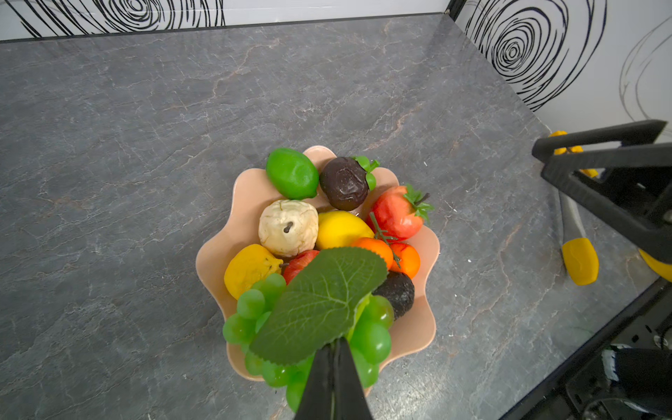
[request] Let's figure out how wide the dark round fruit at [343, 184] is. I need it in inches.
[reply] 2.1 inches.
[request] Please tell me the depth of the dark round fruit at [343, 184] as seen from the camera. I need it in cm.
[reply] 25.8 centimetres.
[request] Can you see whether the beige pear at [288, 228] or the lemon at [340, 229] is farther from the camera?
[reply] The lemon.
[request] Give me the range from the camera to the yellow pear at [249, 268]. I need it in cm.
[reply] 21.5 centimetres.
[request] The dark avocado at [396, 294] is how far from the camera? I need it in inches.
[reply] 8.9 inches.
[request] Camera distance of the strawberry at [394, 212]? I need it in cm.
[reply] 25.7 centimetres.
